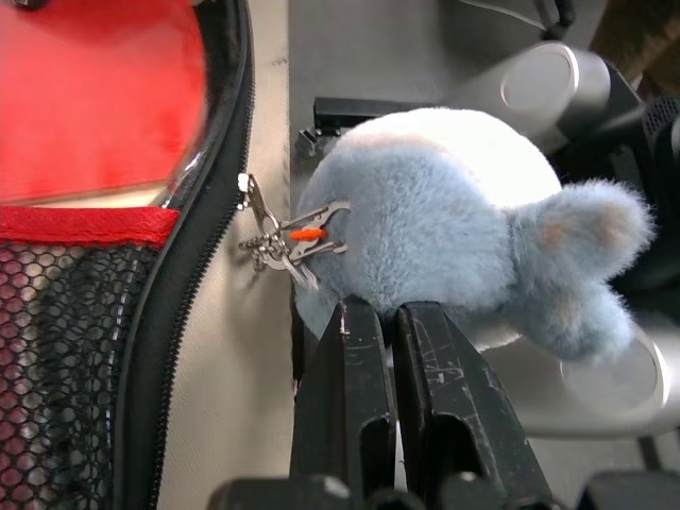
From where the picture was taken, the small metal clasp at pixel column 281, row 239 is about 11.8 centimeters away.
Along the camera's viewing axis, the fluffy pale plush charm at pixel column 446, row 213 is 9.1 centimeters out.
Measured point to point, the small metal clasp at pixel column 281, row 239 and the fluffy pale plush charm at pixel column 446, row 213 are 4.8 centimeters apart.
